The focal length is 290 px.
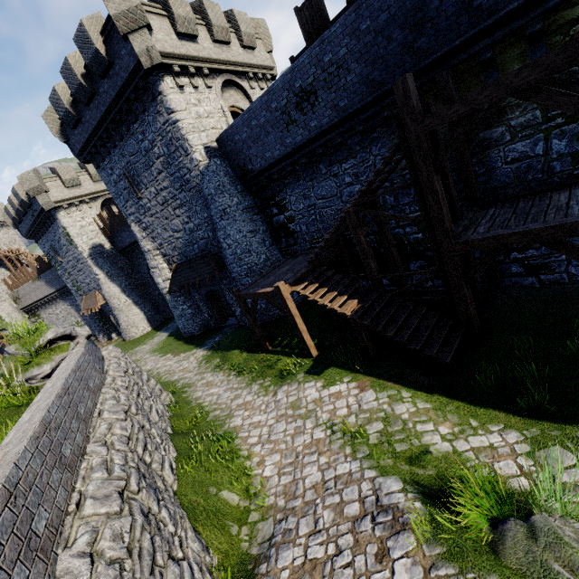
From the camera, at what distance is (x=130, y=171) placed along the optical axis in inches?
709

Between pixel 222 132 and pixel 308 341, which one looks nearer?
pixel 308 341

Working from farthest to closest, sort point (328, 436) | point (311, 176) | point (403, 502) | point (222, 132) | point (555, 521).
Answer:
point (222, 132), point (311, 176), point (328, 436), point (403, 502), point (555, 521)

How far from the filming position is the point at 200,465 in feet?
24.2

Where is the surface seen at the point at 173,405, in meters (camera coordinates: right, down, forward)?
(-4.77, 4.77, 11.89)

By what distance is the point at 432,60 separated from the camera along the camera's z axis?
8250mm

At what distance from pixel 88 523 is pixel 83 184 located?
3248 centimetres

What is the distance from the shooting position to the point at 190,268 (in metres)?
18.9

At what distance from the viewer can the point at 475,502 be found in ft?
13.7

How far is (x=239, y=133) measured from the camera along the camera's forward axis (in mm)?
14281

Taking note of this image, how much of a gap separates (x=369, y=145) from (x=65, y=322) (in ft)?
156

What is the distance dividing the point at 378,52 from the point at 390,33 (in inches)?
21.2

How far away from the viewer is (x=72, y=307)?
39.3 meters

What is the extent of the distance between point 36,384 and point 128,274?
24.6m

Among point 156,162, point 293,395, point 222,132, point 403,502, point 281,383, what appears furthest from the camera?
point 156,162

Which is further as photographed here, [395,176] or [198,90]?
[198,90]

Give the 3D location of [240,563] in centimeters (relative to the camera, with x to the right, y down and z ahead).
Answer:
(-93, 515, 545)

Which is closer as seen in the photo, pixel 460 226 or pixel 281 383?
pixel 460 226

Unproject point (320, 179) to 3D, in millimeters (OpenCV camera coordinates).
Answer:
(1427, -5025, 13234)

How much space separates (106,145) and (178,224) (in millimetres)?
6584

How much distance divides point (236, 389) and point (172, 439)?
11.7ft

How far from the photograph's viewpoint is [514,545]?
363cm

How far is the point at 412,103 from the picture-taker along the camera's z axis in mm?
6504
